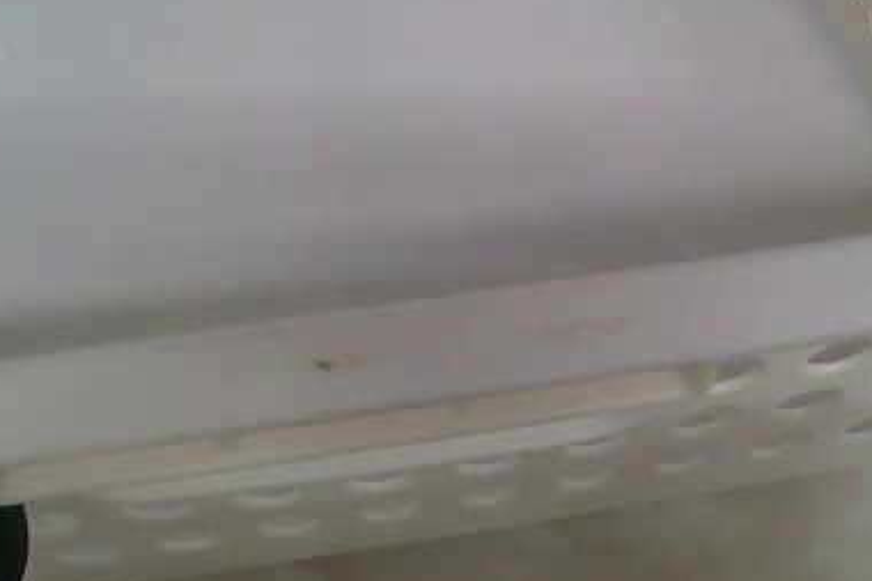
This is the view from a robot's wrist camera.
Q: How far does the hand have to reach forward to get level with the white basket at 581,90?
(1) 0.130 m
(2) 0.083 m
A: 1
Q: How far is the white basket at 581,90 displaced sideways from the gripper fingers?
(1) left 0.026 m
(2) right 0.026 m
A: 2
